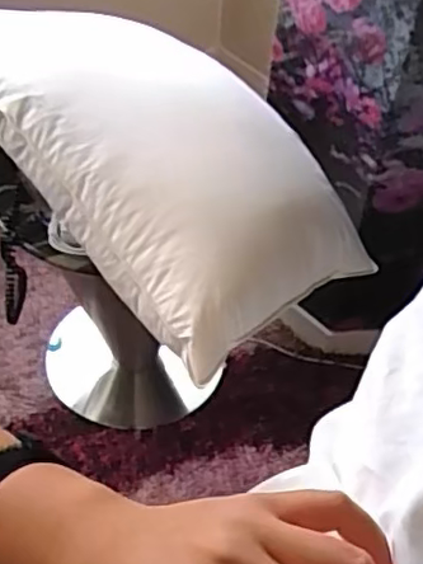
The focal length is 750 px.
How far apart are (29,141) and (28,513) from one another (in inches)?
31.98

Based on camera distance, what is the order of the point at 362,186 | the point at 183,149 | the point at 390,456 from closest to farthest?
the point at 390,456, the point at 183,149, the point at 362,186

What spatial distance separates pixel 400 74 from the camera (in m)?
1.193

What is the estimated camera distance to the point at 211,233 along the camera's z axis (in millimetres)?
1016

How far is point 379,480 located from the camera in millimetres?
311

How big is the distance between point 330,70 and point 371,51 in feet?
0.319

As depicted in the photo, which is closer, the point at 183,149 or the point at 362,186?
the point at 183,149

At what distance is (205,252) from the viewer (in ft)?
3.288

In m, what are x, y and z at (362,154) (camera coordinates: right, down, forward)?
(0.267, -0.224, 1.331)

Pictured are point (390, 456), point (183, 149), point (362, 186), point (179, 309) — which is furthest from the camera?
point (362, 186)

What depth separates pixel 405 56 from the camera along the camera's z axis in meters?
1.168

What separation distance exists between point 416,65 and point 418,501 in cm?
101.6

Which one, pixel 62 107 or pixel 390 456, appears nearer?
pixel 390 456

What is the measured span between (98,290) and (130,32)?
1.678ft

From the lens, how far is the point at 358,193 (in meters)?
1.386

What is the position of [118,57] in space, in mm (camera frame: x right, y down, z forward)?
(-147, -354, 1216)

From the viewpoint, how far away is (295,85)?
1356mm

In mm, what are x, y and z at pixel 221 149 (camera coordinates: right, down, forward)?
(15, -190, 1095)

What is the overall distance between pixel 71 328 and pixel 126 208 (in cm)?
64.9

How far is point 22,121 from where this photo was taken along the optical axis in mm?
1035

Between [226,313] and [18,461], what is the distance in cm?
64.0

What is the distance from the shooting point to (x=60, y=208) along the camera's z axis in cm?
104.6
